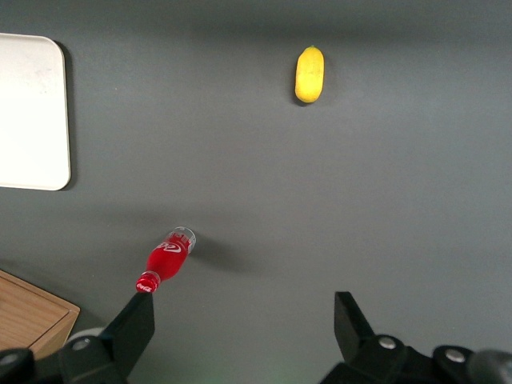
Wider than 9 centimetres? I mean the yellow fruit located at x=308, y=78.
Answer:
Nope
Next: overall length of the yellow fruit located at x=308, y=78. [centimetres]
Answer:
Measured along its longest side, the yellow fruit located at x=308, y=78 is about 9.0 centimetres.
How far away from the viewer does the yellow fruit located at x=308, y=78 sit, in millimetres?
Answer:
The yellow fruit located at x=308, y=78 sits 493 millimetres from the camera.
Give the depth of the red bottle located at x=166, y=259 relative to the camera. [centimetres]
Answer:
Looking through the camera, the red bottle located at x=166, y=259 is about 47.4 centimetres away.
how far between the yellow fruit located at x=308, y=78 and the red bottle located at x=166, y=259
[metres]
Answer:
The 3D distance between the yellow fruit located at x=308, y=78 and the red bottle located at x=166, y=259 comes to 0.364 metres.
